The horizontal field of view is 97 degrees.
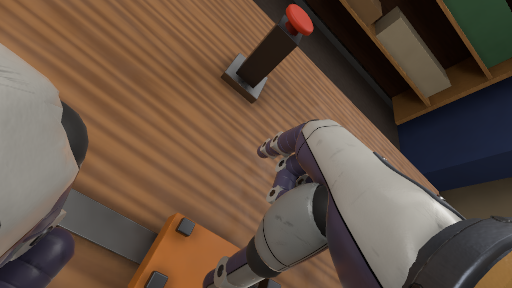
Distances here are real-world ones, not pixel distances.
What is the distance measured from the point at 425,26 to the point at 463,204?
2.402 metres

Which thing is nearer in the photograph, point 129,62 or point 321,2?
point 129,62

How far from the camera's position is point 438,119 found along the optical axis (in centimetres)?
299.1

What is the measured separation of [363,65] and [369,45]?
0.287 meters

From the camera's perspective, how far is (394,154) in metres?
0.844

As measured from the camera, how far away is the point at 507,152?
7.190 ft

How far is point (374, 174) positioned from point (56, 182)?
9.0 cm

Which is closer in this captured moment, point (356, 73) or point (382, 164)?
point (382, 164)

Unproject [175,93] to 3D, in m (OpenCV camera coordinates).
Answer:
(-0.133, -0.084, 0.380)

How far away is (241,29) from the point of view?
1.869ft

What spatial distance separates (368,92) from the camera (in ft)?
10.902

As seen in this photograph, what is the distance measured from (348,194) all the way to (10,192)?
0.084 meters

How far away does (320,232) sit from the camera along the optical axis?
0.092 m

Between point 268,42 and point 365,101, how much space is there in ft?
10.215

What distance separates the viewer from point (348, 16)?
2899 millimetres

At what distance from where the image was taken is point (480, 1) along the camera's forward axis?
2.070 meters

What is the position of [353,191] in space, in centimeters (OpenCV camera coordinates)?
(3.5, 1.7, 8.2)

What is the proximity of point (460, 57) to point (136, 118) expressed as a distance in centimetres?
384.8

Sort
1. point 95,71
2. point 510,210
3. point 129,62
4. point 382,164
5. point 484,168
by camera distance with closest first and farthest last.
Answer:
point 382,164 < point 95,71 < point 129,62 < point 484,168 < point 510,210

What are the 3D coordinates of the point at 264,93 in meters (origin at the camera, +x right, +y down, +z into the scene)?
(0.019, -0.115, 0.523)

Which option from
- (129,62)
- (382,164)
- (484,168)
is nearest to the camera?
(382,164)

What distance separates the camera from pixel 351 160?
0.314ft

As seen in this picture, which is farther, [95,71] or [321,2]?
[321,2]
